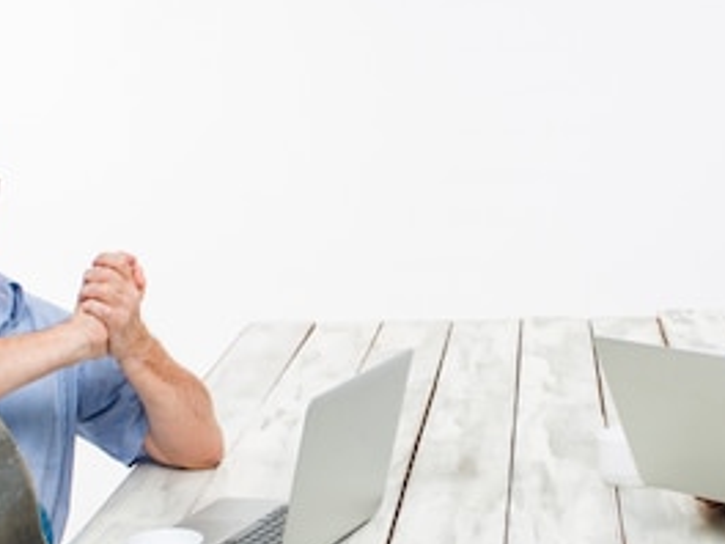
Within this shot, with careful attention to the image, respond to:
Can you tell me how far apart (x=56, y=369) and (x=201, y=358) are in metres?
3.24

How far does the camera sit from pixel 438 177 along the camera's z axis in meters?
5.67

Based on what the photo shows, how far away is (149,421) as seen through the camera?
2.46 m

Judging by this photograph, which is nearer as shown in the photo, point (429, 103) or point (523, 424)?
point (523, 424)

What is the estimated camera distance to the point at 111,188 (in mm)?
5808

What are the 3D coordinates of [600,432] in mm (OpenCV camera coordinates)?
(338, 228, 2347)

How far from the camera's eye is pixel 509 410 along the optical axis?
2.69m

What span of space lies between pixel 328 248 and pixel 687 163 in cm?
125

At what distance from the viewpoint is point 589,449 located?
7.98 ft

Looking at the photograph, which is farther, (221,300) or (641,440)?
(221,300)

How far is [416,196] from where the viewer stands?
5688 millimetres

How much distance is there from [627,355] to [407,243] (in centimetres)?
368

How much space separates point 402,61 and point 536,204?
66cm

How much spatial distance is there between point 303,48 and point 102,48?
68 cm

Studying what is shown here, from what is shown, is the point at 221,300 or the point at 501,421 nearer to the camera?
the point at 501,421

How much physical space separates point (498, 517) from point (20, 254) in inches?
155

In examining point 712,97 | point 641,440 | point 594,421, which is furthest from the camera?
point 712,97

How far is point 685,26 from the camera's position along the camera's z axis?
217 inches

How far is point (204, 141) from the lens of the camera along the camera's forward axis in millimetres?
5760

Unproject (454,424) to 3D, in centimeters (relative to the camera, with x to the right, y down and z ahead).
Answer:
(14, 24, 262)

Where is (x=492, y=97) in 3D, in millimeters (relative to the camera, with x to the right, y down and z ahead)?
(438, -583, 5616)

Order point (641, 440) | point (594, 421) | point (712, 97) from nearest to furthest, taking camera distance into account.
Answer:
1. point (641, 440)
2. point (594, 421)
3. point (712, 97)

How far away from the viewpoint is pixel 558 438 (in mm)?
2505
